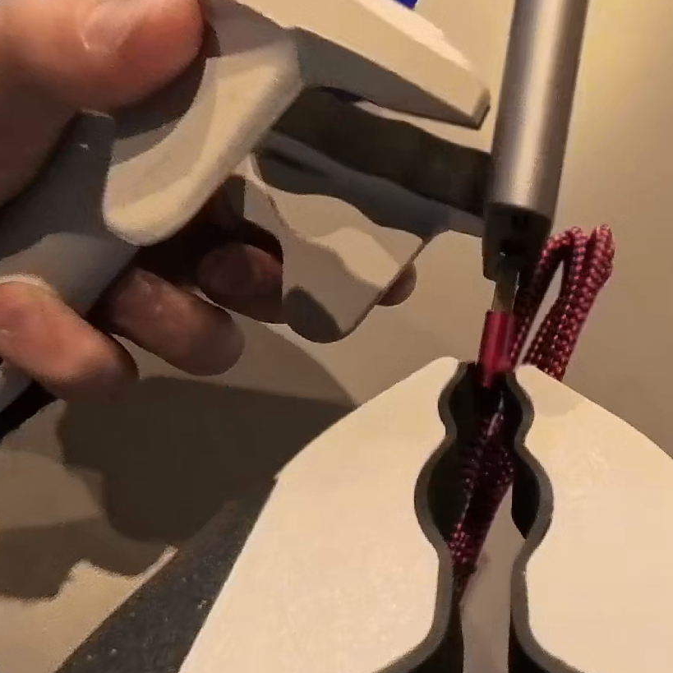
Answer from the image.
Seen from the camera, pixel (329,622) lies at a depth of 3 inches.
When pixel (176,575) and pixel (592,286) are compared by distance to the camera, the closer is pixel (176,575).
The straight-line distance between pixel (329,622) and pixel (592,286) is 3 inches.
